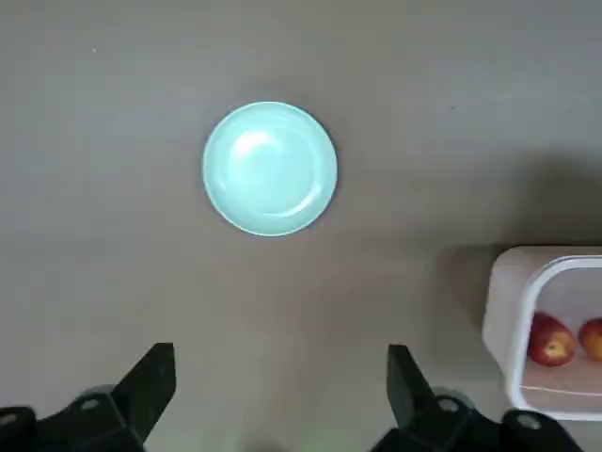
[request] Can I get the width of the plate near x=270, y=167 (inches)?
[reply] Something like 8.0 inches.
